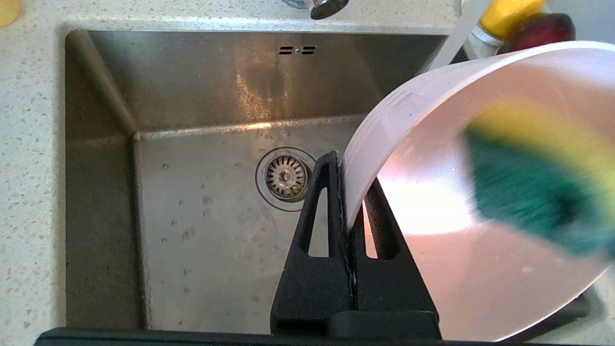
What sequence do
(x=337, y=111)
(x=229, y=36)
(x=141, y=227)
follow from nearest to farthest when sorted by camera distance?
1. (x=229, y=36)
2. (x=141, y=227)
3. (x=337, y=111)

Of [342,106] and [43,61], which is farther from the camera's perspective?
[342,106]

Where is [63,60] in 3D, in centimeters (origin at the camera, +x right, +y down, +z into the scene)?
(-22.5, -10.8, 28.0)

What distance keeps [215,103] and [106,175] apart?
18.2 cm

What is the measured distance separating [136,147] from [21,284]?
303 millimetres

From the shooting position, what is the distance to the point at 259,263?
48.2cm

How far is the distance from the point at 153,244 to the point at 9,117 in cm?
25.4

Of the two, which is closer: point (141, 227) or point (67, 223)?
point (67, 223)

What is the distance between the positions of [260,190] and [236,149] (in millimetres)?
81

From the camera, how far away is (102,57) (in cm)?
33.6

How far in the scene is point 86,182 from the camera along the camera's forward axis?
0.29m

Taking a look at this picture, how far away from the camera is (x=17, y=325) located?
0.684 feet

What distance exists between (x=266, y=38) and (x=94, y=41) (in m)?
0.18

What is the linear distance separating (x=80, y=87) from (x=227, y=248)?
11.17 inches

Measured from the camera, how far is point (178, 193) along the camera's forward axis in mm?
484

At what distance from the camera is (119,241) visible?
366mm

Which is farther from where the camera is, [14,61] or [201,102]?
[201,102]

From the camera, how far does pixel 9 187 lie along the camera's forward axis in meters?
0.23

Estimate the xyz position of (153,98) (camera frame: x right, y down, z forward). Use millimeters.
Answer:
(-214, -110, 423)

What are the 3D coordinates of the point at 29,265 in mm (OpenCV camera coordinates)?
(-200, 63, 219)

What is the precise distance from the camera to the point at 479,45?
44.6cm

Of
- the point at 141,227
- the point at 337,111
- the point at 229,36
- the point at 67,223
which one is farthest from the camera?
the point at 337,111

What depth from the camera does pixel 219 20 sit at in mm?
337
